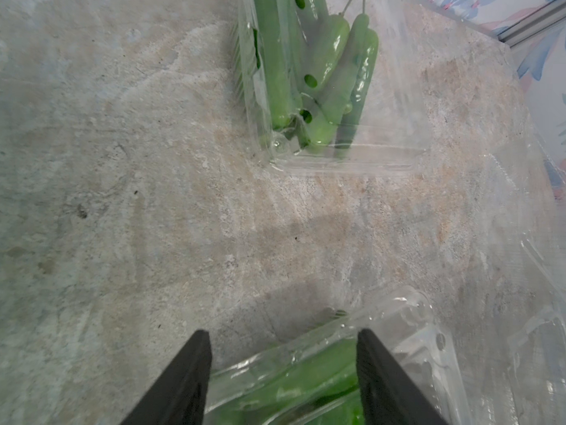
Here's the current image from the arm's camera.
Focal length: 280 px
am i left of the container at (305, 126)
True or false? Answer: True
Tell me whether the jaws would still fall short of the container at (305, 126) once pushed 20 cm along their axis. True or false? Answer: False
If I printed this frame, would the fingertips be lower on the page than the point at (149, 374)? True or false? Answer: False
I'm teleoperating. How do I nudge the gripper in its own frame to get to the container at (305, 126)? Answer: Right by 1.1 cm, up by 4.9 cm, forward by 7.3 cm
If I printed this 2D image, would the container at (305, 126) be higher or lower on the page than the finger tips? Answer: Higher
